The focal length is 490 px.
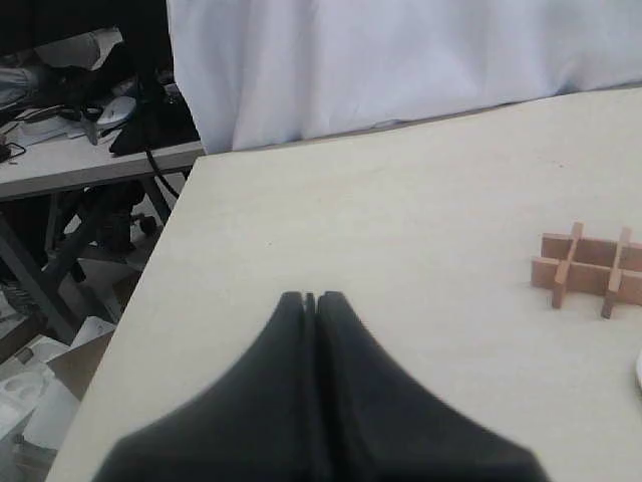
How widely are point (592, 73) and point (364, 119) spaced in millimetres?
286

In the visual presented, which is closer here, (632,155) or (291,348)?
(291,348)

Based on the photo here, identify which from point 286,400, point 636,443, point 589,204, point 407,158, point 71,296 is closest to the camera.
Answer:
point 286,400

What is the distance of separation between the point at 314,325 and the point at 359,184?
459mm

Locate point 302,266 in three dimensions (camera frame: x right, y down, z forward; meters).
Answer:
(-0.015, 0.043, 0.444)

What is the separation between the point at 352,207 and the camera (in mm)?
513

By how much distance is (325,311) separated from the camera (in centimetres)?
10.4

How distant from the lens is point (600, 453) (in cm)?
25.7

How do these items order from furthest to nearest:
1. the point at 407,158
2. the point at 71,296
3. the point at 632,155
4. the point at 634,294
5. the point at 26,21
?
the point at 71,296 → the point at 26,21 → the point at 407,158 → the point at 632,155 → the point at 634,294

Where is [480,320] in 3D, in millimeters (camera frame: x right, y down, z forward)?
(113, 71, 347)

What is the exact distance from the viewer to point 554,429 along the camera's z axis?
0.897 ft

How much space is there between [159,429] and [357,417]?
0.97 inches

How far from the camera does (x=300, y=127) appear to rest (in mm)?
669

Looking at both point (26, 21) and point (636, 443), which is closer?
point (636, 443)

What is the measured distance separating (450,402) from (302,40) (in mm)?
455

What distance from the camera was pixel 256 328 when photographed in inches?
15.34

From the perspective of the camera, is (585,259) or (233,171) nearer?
(585,259)

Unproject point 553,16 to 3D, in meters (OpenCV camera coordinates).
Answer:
(0.276, -0.238, 0.588)

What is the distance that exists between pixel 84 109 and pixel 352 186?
52.7 cm

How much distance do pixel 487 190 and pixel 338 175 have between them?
171 mm

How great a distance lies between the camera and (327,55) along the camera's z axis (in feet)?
1.985

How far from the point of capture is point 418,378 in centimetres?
31.9

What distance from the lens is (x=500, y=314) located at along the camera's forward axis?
349mm
